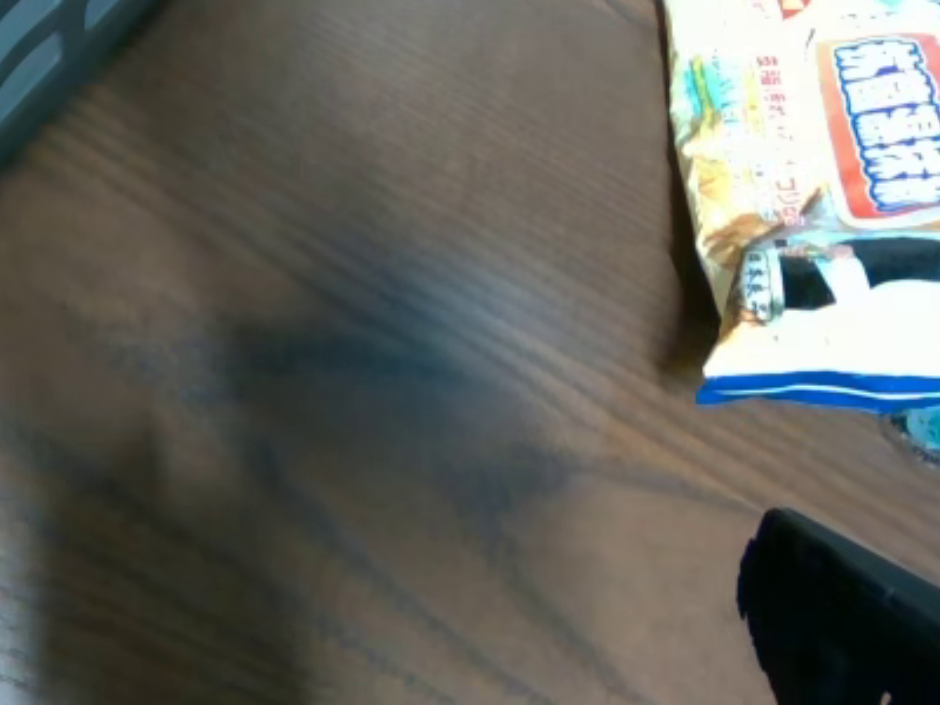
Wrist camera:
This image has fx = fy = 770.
- sideways move to the packet at 896,233: 163 mm to the right.
- the packet at 896,233 forward offset from the gripper tips along the tool axis: 146 mm.
